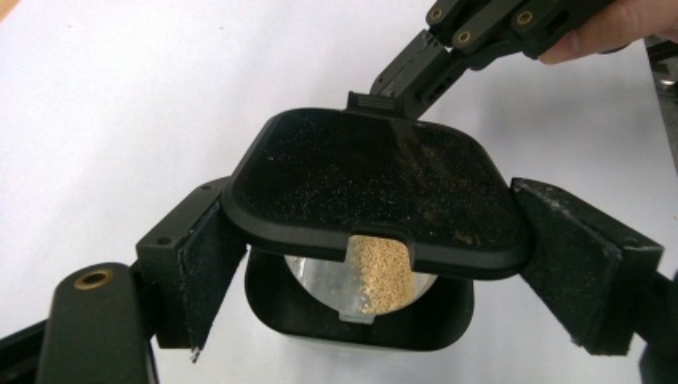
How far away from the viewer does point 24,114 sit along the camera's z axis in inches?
9.15

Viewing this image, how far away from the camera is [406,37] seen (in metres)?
0.276

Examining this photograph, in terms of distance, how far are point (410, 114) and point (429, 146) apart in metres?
0.065

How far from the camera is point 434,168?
0.095m

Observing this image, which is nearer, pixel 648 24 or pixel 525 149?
pixel 648 24

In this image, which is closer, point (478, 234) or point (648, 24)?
point (478, 234)

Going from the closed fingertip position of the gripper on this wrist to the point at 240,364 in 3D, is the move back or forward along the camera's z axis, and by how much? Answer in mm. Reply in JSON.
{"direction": "forward", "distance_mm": 61}

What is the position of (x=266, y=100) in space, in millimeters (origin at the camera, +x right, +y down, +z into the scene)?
(-51, -65, 245)

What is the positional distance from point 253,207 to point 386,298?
0.039m

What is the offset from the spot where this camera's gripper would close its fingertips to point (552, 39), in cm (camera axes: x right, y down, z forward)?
(7.2, -6.1, 2.0)

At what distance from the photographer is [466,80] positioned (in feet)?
0.844

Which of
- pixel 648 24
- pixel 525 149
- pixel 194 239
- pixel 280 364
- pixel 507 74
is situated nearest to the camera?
pixel 194 239

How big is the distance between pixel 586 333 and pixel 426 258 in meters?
0.037

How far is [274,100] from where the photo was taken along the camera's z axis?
24.5 centimetres

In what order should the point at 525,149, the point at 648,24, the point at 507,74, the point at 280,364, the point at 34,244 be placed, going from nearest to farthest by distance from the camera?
1. the point at 648,24
2. the point at 280,364
3. the point at 34,244
4. the point at 525,149
5. the point at 507,74

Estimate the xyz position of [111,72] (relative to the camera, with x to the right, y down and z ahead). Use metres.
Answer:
(-0.166, -0.087, 0.251)

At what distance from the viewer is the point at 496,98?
0.251 metres

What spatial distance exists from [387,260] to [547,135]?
0.216 metres

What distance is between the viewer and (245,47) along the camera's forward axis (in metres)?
0.266

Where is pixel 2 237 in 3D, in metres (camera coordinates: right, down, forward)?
(-0.191, 0.026, 0.196)

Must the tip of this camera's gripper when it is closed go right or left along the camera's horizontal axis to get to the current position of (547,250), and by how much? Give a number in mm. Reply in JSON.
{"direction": "right", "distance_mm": 39}

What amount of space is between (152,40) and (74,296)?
26.4 centimetres

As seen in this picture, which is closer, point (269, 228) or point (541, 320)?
point (269, 228)

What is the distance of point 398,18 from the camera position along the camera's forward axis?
285 mm

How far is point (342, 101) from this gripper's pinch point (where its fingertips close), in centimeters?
15.1

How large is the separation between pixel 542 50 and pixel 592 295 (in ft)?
0.341

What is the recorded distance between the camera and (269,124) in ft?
0.352
